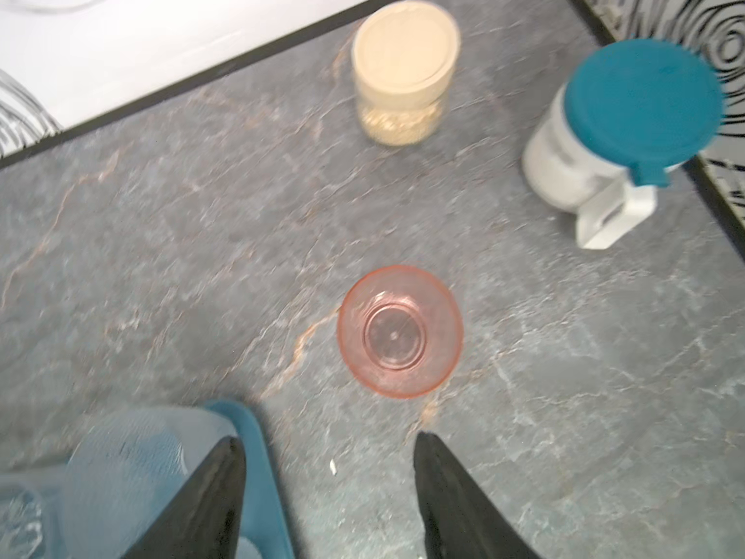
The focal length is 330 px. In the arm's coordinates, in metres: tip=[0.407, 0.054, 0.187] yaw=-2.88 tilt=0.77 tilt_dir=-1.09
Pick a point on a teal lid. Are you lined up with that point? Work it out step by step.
Teal lid: at (642, 103)
Where the gripper would land if lowered straight down: (369, 395)
Gap right in the picture ≈ 0.179 m
Gap up in the picture ≈ 0.164 m
Picture right, in the arm's axes = (cos(yaw), sin(yaw)) = (cos(-2.88), sin(-2.88)) = (-0.966, -0.259)
Picture up, in the arm's axes = (-sin(yaw), cos(yaw)) = (0.259, -0.966)
Move = gap right · picture right + gap up · picture up = 0.179 · (-0.966, -0.259) + 0.164 · (0.259, -0.966) = (-0.130, -0.205) m
Goal = tip + move = (0.407, 0.054) + (-0.130, -0.205) = (0.277, -0.151) m
Distance to move = √((-0.130)² + (-0.205)²) = 0.243 m
Lined up (within 0.02 m)? 0.243 ≥ 0.02, so no
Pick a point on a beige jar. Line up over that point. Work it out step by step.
Beige jar: at (404, 49)
Where the gripper would land if lowered straight down: (369, 395)
Gap right in the picture ≈ 0.041 m
Gap up in the picture ≈ 0.235 m
Picture right, in the arm's axes = (cos(yaw), sin(yaw)) = (cos(-2.88), sin(-2.88)) = (-0.966, -0.259)
Picture up, in the arm's axes = (-sin(yaw), cos(yaw)) = (0.259, -0.966)
Move = gap right · picture right + gap up · picture up = 0.041 · (-0.966, -0.259) + 0.235 · (0.259, -0.966) = (0.021, -0.238) m
Goal = tip + move = (0.407, 0.054) + (0.021, -0.238) = (0.428, -0.184) m
Distance to move = √(0.021² + (-0.238)²) = 0.239 m
Lined up already (within 0.02 m)? 0.239 ≥ 0.02, so no
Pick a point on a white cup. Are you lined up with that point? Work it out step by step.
White cup: at (587, 185)
Where the gripper would land if lowered straight down: (369, 395)
Gap right in the picture ≈ 0.160 m
Gap up in the picture ≈ 0.133 m
Picture right, in the arm's axes = (cos(yaw), sin(yaw)) = (cos(-2.88), sin(-2.88)) = (-0.966, -0.259)
Picture up, in the arm's axes = (-sin(yaw), cos(yaw)) = (0.259, -0.966)
Move = gap right · picture right + gap up · picture up = 0.160 · (-0.966, -0.259) + 0.133 · (0.259, -0.966) = (-0.120, -0.170) m
Goal = tip + move = (0.407, 0.054) + (-0.120, -0.170) = (0.287, -0.116) m
Distance to move = √((-0.120)² + (-0.170)²) = 0.208 m
Lined up (within 0.02 m)? 0.208 ≥ 0.02, so no
